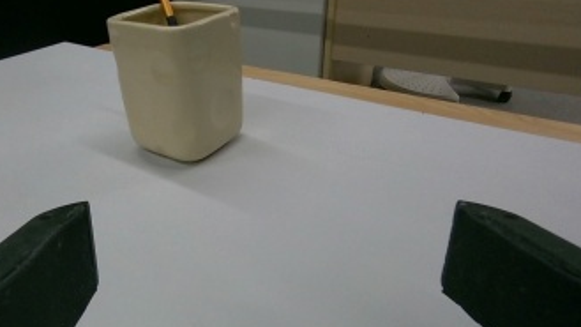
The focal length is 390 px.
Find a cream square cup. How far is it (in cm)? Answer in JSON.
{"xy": [177, 60], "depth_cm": 25.7}
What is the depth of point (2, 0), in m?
1.15
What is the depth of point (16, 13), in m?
1.19
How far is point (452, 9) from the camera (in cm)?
117.9
